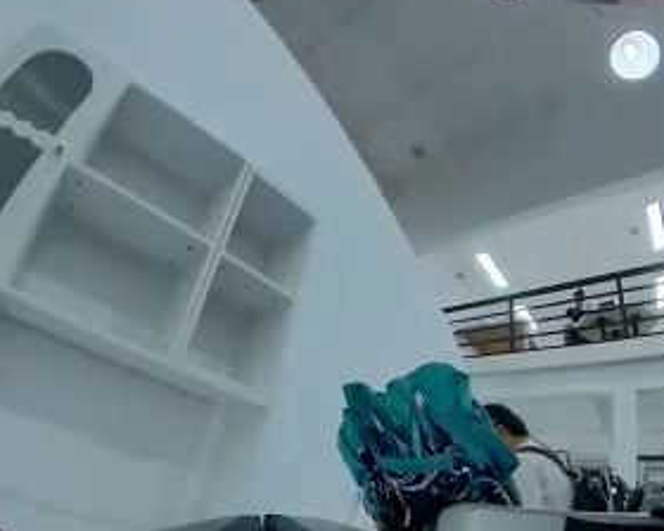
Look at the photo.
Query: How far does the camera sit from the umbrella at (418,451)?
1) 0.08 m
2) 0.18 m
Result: 2) 0.18 m
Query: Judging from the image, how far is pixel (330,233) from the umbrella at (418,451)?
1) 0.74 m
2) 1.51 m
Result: 2) 1.51 m
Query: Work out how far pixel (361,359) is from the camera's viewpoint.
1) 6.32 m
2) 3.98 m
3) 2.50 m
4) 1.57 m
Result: 4) 1.57 m
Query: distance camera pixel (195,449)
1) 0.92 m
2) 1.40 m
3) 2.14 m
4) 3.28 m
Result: 1) 0.92 m
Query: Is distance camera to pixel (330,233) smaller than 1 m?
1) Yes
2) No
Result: 2) No
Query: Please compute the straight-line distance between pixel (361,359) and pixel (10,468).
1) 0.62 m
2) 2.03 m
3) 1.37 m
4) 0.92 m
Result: 3) 1.37 m
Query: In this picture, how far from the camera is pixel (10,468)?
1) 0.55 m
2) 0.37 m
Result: 1) 0.55 m
